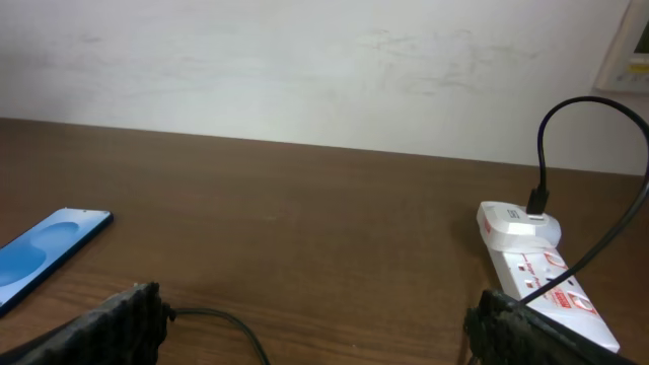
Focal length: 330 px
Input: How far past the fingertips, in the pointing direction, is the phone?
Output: Close to 20.6 cm.
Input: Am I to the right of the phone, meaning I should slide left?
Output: yes
